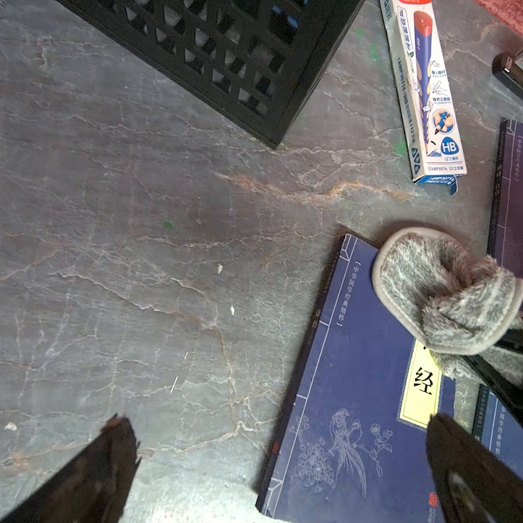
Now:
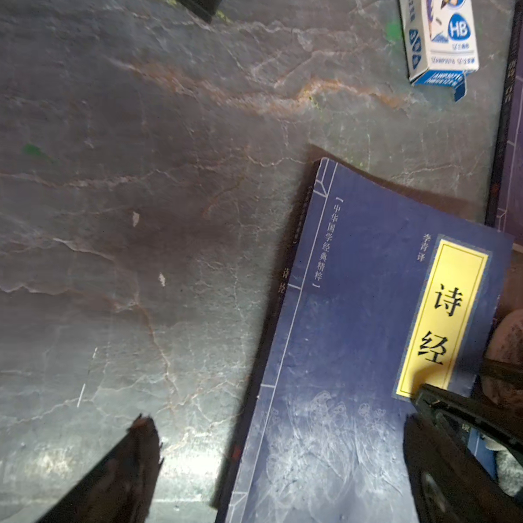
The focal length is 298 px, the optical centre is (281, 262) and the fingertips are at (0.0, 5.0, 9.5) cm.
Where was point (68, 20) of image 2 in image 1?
[195, 152]
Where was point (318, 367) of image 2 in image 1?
[339, 388]
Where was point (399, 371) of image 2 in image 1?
[401, 398]
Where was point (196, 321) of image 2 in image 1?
[252, 342]
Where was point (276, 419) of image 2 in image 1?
[306, 425]
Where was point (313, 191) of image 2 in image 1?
[340, 256]
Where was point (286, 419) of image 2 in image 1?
[313, 427]
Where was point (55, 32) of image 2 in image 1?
[187, 159]
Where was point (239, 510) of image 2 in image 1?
[275, 494]
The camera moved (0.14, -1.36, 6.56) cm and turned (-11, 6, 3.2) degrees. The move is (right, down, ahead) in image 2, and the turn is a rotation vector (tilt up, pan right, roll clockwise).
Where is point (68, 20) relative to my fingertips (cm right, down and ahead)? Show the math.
Same point in image 1: (195, 152)
Lens distortion: small
Corrected for the turn = (195, 152) rotated by (11, -6, -3.2) degrees = (141, 82)
Disparity in x = 141 - 68 = 73 px
Pixels from centre = 141 - 281 = -140 px
Depth = (focal length * move right - pixels from centre * move ahead) / disparity = (298 * 0.14 - (-140) * 6.56) / 73 = (41.72 - (-918.4)) / 73 = 960.12 / 73 = 13.2 cm
Right of the camera: about -9.5 cm
Down from the camera: about -10.1 cm
Offset = (right, down, depth) - fingertips = (-9.5, -10.1, 13.2) - (0.0, 5.0, 9.5) = (-9.5, -15.1, 3.7) cm
Between the fingers? no
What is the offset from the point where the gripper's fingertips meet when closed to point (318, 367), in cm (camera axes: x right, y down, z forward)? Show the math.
Same point in image 1: (339, 388)
Lens distortion: small
Corrected for the turn = (339, 388) rotated by (11, -6, -3.2) degrees = (310, 321)
Disparity in y = 321 - 367 = -46 px
Pixels from centre = 321 - 262 = 59 px
Depth = (focal length * move down - pixels from centre * move ahead) / disparity = (298 * (-1.36) - 59 * 6.56) / (-46) = (-405.28 - 387.04) / (-46) = -792.32 / (-46) = 17.2 cm
Right of the camera: about 2.1 cm
Down from the camera: about 5.7 cm
Offset = (right, down, depth) - fingertips = (2.1, 5.7, 17.2) - (0.0, 5.0, 9.5) = (2.1, 0.7, 7.7) cm
Between the fingers? no
